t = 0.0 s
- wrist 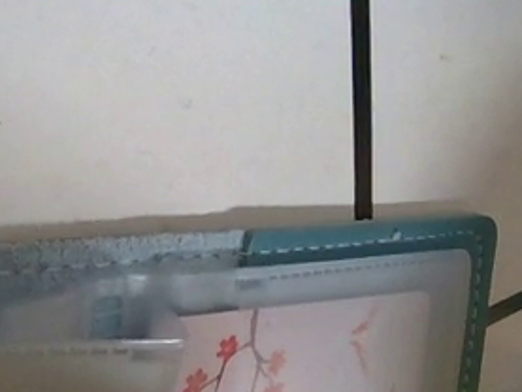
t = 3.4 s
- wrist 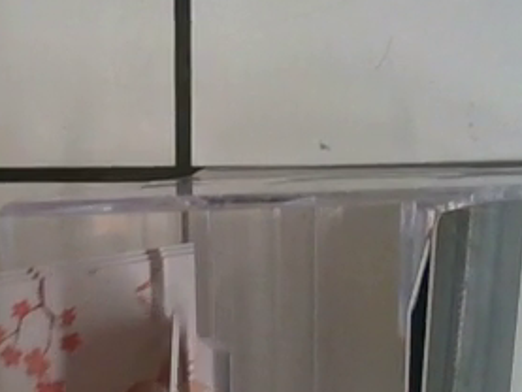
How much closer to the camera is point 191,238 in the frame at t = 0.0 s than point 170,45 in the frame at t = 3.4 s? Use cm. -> 8.6 cm
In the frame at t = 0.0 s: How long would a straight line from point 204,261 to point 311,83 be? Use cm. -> 2.9 cm
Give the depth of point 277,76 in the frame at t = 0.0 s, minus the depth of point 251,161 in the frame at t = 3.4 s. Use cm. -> -7.9 cm
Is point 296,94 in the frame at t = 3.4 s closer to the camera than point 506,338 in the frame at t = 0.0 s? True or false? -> false
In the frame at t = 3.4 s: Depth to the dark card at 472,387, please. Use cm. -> 17.6 cm
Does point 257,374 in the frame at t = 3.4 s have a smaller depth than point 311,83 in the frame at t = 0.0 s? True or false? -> false
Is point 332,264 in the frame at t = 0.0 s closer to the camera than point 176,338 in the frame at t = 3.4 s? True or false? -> true
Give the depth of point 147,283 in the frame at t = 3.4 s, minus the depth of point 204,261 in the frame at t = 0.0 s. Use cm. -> 4.5 cm
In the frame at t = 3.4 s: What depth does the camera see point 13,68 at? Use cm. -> 18.4 cm
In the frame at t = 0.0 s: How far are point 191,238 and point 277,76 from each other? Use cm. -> 2.4 cm
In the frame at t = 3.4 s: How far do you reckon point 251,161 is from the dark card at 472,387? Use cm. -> 7.3 cm
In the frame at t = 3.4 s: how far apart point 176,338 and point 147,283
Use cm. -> 1.2 cm
